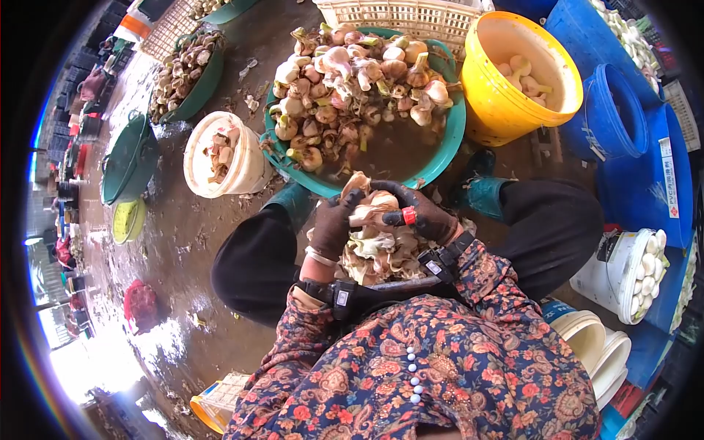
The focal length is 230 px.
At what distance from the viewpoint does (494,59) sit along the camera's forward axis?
1.454 feet

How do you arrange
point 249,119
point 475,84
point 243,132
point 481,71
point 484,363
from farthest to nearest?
point 249,119, point 243,132, point 475,84, point 481,71, point 484,363

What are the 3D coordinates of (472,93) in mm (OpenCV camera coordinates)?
(244, -310, 440)

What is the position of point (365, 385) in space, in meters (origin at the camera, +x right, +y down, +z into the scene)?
(-0.006, 0.160, 0.180)

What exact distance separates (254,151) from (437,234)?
0.53 meters

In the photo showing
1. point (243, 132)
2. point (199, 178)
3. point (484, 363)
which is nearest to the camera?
point (484, 363)

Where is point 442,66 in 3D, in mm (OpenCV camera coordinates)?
(195, -424, 483)

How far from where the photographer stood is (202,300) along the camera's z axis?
83.4cm

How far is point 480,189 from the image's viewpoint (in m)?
0.47

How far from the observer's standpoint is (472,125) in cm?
58.0

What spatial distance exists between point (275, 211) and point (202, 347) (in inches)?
45.18

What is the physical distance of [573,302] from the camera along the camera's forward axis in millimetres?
634

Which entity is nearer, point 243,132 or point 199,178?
point 243,132

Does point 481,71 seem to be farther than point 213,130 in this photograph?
No

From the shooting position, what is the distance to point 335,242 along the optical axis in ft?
1.18

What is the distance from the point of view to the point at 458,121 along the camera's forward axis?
504 mm

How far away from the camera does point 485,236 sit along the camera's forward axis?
25.81 inches

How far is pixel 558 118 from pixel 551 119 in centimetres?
2.0

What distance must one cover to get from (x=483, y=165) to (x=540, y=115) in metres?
0.27

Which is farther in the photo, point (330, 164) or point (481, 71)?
point (330, 164)

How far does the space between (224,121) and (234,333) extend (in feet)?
2.91

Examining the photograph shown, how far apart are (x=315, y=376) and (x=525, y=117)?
560mm

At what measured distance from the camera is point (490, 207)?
1.504 feet
